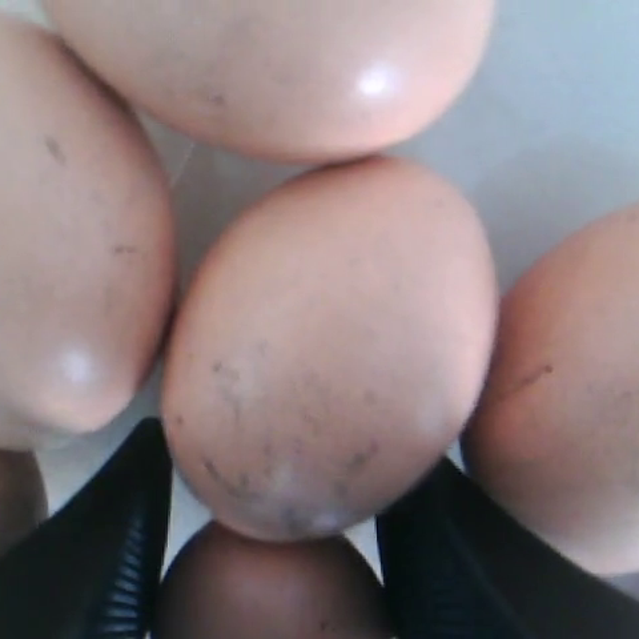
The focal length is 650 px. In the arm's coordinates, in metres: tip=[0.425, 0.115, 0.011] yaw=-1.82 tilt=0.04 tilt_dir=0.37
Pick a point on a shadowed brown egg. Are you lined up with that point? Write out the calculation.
Shadowed brown egg: pixel (270, 591)
Going straight down, the gripper lands at: (278, 466)
Gap right in the picture ~ -0.001 m
Gap up in the picture ~ 0.004 m
Picture right, in the arm's axes = (cos(yaw), sin(yaw)) = (cos(-1.82), sin(-1.82)) = (-0.247, -0.969)
Picture up, in the arm's axes = (-sin(yaw), cos(yaw)) = (0.969, -0.247)
Move = gap right * picture right + gap up * picture up = -0.001 * (-0.247, -0.969) + 0.004 * (0.969, -0.247) = (0.004, 0.000) m
Target = tip + move = (0.425, 0.115) + (0.004, 0.000) = (0.429, 0.115) m
Length of the move = sqrt(0.004**2 + 0.000**2) = 0.004 m
Lined up (within 0.02 m)? 0.004 < 0.02, so yes
